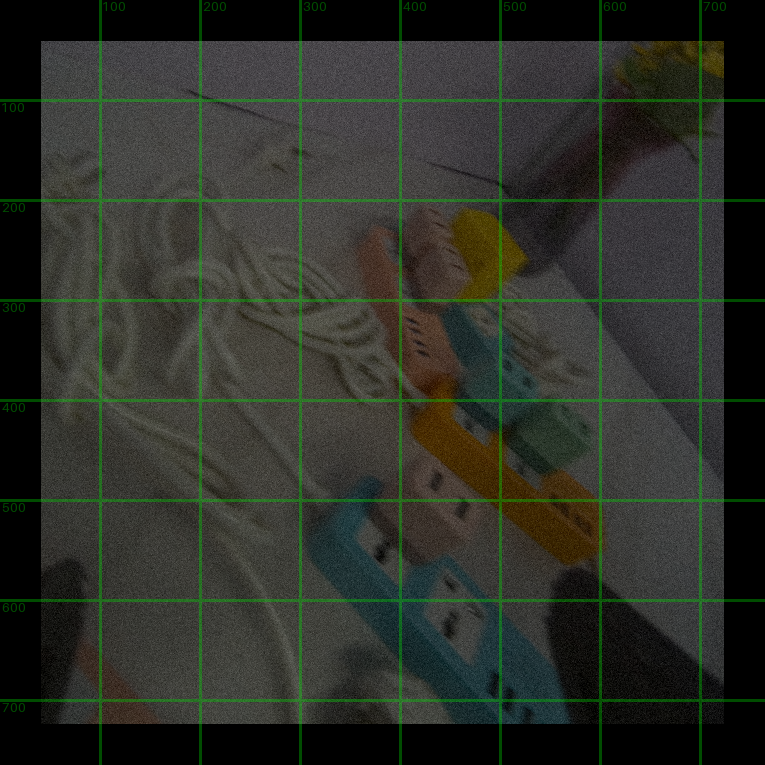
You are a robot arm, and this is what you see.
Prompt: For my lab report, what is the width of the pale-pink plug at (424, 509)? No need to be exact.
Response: 5 centimetres

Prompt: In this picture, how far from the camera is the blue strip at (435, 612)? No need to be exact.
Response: 26 centimetres

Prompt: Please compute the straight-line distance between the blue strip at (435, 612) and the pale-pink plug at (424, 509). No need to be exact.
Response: 5 centimetres

